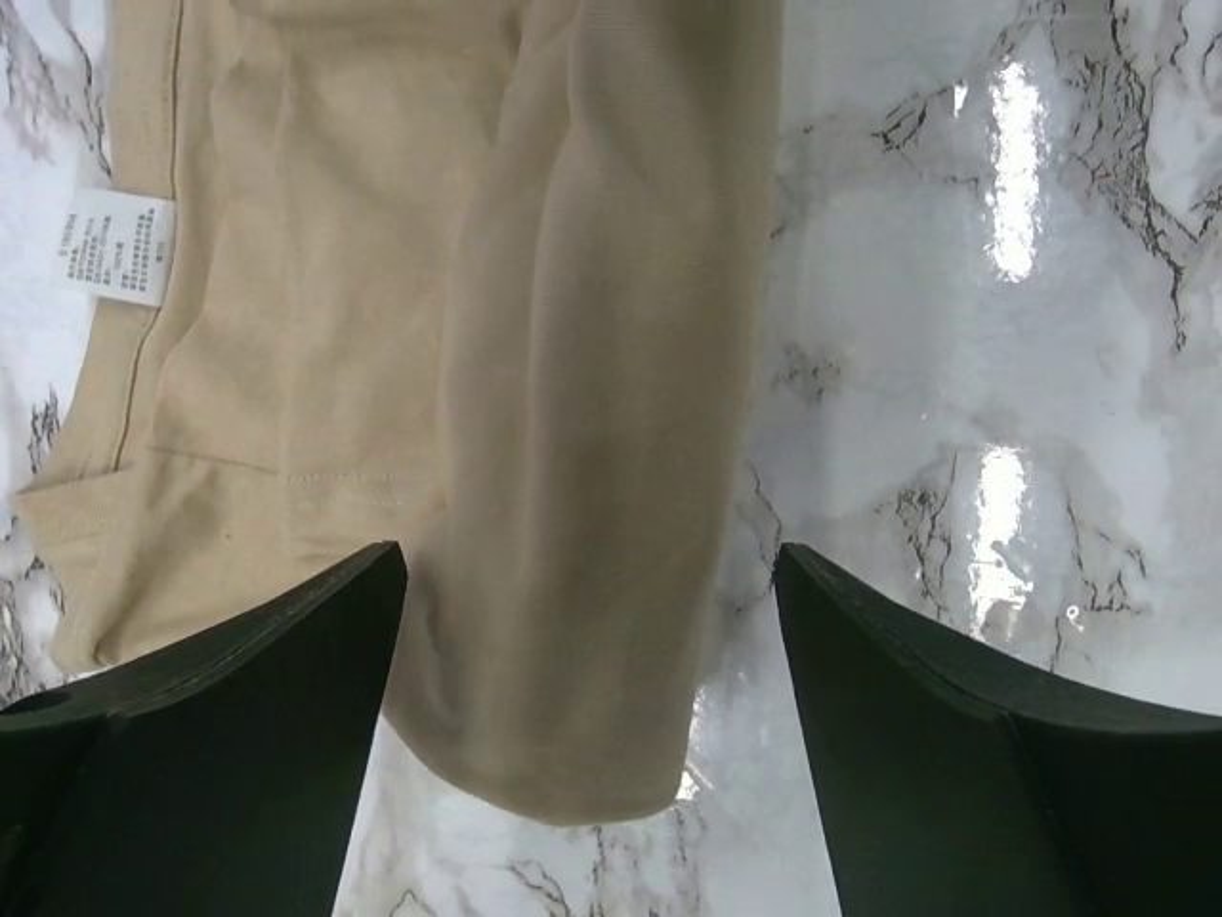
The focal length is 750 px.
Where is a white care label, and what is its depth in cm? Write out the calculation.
Location: (117, 239)
Endpoints: (105, 295), (125, 195)
Apparent size = sqrt((125 - 105)^2 + (295 - 195)^2) = 102 px
Physical size: about 3.1 cm
Depth = focal length * physical size / apparent size = 750 * 3.1 / 102 = 22.8 cm
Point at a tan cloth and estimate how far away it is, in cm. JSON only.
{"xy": [537, 449], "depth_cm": 13.8}
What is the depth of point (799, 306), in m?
0.184
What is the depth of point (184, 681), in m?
0.081
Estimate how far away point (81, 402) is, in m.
0.236
